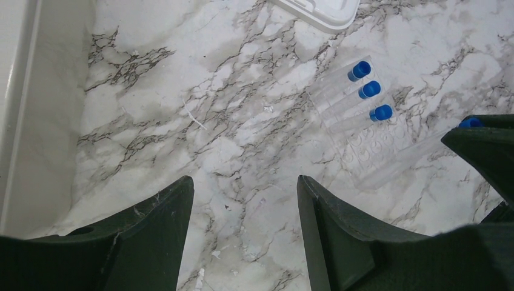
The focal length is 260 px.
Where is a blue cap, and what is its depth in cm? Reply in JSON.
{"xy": [370, 89], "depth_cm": 22.7}
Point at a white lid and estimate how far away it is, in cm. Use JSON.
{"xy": [329, 14], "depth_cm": 31.2}
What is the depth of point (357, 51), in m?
0.34
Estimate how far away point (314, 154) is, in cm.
30.0
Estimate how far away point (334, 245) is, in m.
0.08
